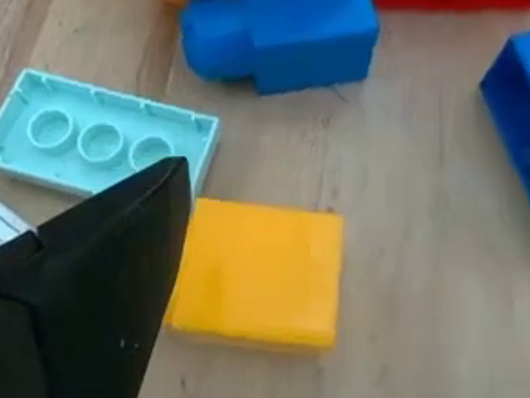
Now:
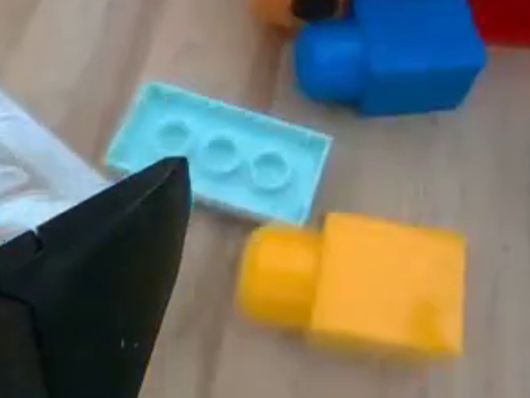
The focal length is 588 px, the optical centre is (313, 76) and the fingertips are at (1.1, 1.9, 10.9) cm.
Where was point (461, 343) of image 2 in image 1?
[336, 331]
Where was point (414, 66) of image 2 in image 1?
[304, 38]
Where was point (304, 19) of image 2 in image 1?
out of view
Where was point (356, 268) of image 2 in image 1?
[225, 256]
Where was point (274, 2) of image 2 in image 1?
out of view
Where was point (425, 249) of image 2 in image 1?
[303, 232]
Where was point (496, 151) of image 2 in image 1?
[404, 123]
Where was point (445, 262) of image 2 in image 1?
[323, 245]
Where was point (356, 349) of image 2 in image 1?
[234, 342]
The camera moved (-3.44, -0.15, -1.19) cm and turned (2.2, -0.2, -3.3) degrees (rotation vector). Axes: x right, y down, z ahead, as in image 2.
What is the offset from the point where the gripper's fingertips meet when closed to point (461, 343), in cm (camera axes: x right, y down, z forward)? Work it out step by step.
Same point in image 1: (336, 331)
Lens distortion: small
With the camera's turn undone = (336, 331) rotated by (-2.2, 0.2, 3.3) degrees = (323, 359)
Disparity in x = 323 − 461 = -138 px
Pixels from centre = 323 − 313 = 10 px
Depth = (focal length × move right − pixels from centre × move ahead) / disparity = (588 × (-3.44) − 10 × (-1.19)) / (-138) = (-2022.72 − (-11.9)) / (-138) = -2010.82 / (-138) = 14.6 cm
Right of the camera = (x − centre x) × depth / focal length = (461 − 313) × 14.6 / 588 = 3.7 cm
Down from the camera = (y − centre y) × depth / focal length = (343 − 76) × 14.6 / 588 = 6.6 cm
From the fingertips = (right, down, depth) − fingertips = (3.7, 6.6, 14.6) − (1.1, 1.9, 10.9) = (2.6, 4.7, 3.7) cm
Is that point where the fingertips would close? no
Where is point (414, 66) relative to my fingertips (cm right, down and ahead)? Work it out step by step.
Same point in image 1: (304, 38)
Lens distortion: small
With the camera's turn undone = (304, 38) rotated by (-2.2, 0.2, 3.3) degrees = (308, 60)
Disparity in x = 308 − 414 = -106 px
Pixels from centre = 308 − 313 = -5 px
Depth = (focal length × move right − pixels from centre × move ahead) / disparity = (588 × (-3.44) − (-5) × (-1.19)) / (-106) = (-2022.72 − 5.95) / (-106) = -2028.67 / (-106) = 19.1 cm
Right of the camera = (x − centre x) × depth / focal length = (414 − 313) × 19.1 / 588 = 3.3 cm
Down from the camera = (y − centre y) × depth / focal length = (66 − 76) × 19.1 / 588 = -0.3 cm
From the fingertips = (right, down, depth) − fingertips = (3.3, -0.3, 19.1) − (1.1, 1.9, 10.9) = (2.2, -2.2, 8.2) cm
Is that point where the fingertips would close? no
